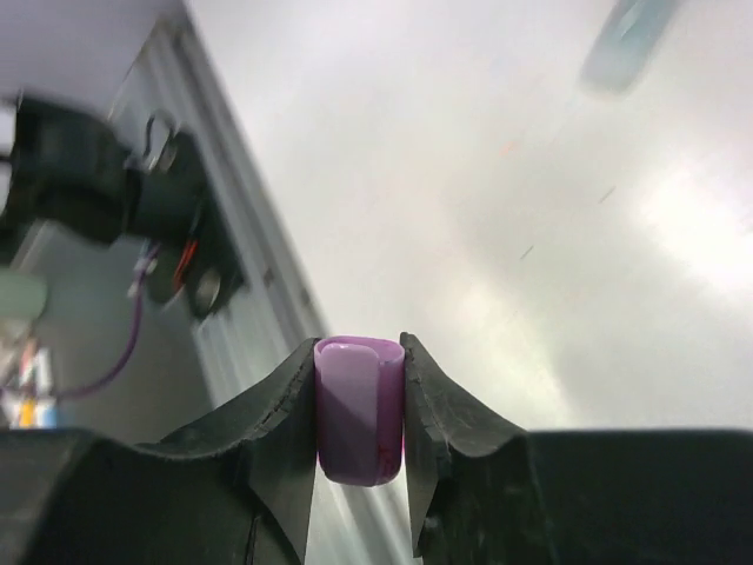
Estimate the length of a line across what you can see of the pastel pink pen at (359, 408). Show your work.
Physical size ≈ 3.8 cm
Opposite edges: (359, 337), (359, 485)
Size in pixels = 485 − 337 = 148 px
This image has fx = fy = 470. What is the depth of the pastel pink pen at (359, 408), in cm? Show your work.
Distance = focal length × physical size / size in pixels = 470 × 3.8 / 148 = 12.1 cm
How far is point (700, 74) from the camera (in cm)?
19.9
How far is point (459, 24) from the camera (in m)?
0.284
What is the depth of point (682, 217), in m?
0.195
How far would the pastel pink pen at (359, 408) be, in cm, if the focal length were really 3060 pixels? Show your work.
Distance = focal length × physical size / size in pixels = 3060 × 3.8 / 148 = 78.6 cm
